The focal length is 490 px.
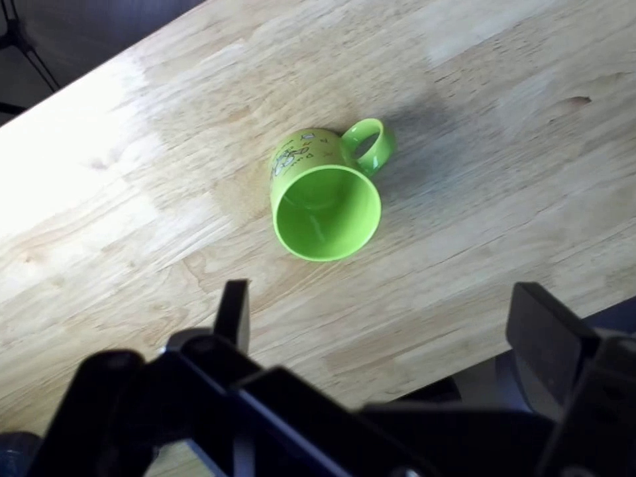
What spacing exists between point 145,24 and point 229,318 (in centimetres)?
103.5

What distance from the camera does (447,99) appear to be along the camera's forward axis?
448 mm

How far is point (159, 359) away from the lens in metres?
0.118

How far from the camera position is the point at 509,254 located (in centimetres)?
54.8

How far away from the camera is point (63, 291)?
491 mm

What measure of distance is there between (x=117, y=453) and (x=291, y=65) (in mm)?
378

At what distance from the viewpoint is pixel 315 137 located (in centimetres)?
41.5

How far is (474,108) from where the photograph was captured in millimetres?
456

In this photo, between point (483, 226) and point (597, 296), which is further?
point (597, 296)

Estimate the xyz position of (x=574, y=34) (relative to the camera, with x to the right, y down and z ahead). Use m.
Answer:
(0.222, -0.177, 0.436)

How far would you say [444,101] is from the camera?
44.9 cm

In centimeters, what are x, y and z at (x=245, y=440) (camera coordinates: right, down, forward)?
(-1.4, 4.0, 9.6)

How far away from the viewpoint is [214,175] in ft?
1.483

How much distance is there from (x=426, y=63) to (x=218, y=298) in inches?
12.27

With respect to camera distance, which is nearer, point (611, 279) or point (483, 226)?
point (483, 226)

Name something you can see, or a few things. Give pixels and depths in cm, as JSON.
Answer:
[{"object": "mug", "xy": [321, 191], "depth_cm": 46.7}, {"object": "loop handle", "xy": [386, 141], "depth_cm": 38.0}]

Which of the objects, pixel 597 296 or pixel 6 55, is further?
pixel 6 55

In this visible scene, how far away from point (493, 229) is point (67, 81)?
36.95 inches
